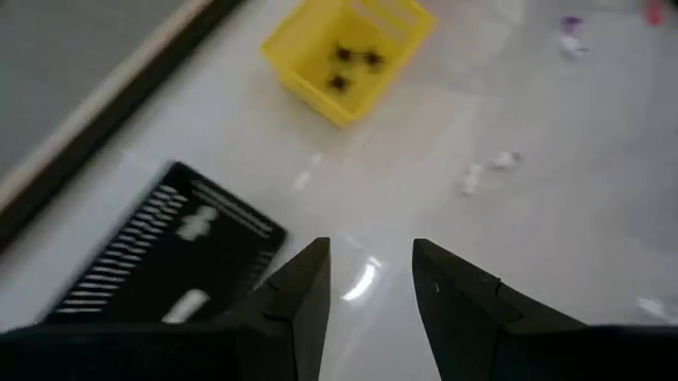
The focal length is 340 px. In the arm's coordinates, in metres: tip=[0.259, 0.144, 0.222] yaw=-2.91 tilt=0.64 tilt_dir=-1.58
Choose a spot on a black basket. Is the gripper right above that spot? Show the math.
Black basket: at (159, 254)
Going straight down, the gripper lands at: (312, 277)
Error right in the image: about -0.134 m
Error up in the image: about 0.018 m
Image right, in the arm's axes = (cos(yaw), sin(yaw)) = (cos(-2.91), sin(-2.91)) = (-0.973, -0.230)
Image up, in the arm's axes = (-sin(yaw), cos(yaw)) = (0.230, -0.973)
Move = error right * image right + error up * image up = -0.134 * (-0.973, -0.230) + 0.018 * (0.230, -0.973) = (0.135, 0.013) m
Target = tip + move = (0.259, 0.144) + (0.135, 0.013) = (0.394, 0.157) m
Length of the move = sqrt(0.135^2 + 0.013^2) = 0.136 m
Lined up (within 0.02 m)? 0.136 >= 0.02, so no
